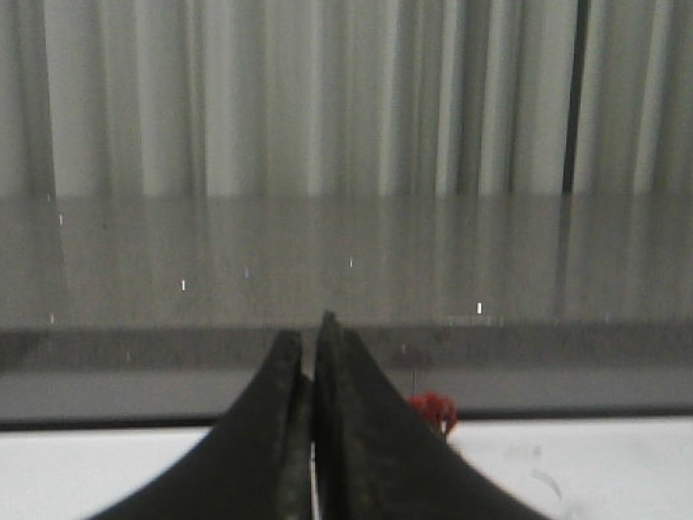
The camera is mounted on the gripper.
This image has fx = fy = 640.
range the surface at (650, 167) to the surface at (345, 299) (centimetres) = 84.3
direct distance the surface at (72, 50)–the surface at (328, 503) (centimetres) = 118.0
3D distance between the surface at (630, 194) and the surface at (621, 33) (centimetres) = 29.4
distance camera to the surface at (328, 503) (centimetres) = 9.2
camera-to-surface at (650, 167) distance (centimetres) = 122.5
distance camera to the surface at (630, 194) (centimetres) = 123.4
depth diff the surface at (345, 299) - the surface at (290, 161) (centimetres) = -57.5
